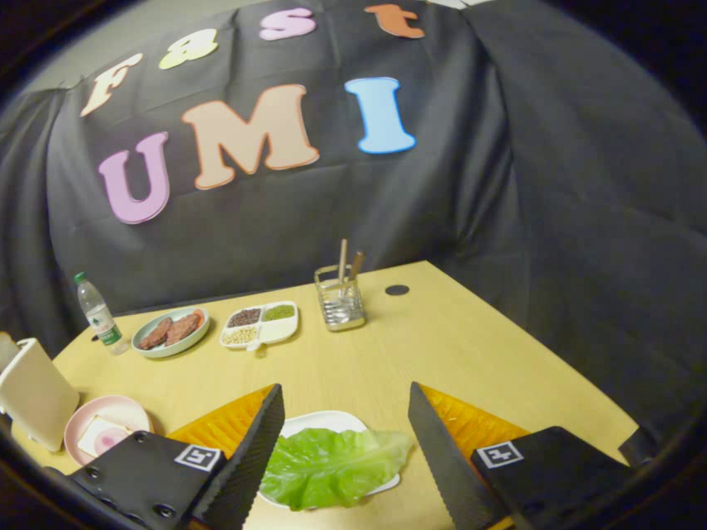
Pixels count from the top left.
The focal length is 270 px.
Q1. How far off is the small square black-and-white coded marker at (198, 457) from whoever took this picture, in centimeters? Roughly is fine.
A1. It's roughly 5 centimeters from the lens.

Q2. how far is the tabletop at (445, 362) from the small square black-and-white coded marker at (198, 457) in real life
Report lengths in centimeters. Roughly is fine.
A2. 35 centimeters

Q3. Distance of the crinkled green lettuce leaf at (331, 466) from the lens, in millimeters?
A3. Estimated at 188 millimeters.

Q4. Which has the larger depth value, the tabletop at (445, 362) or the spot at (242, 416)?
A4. My answer is the tabletop at (445, 362).

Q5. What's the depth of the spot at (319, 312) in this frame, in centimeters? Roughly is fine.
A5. 57 centimeters or so.

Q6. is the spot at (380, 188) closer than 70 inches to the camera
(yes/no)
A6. yes

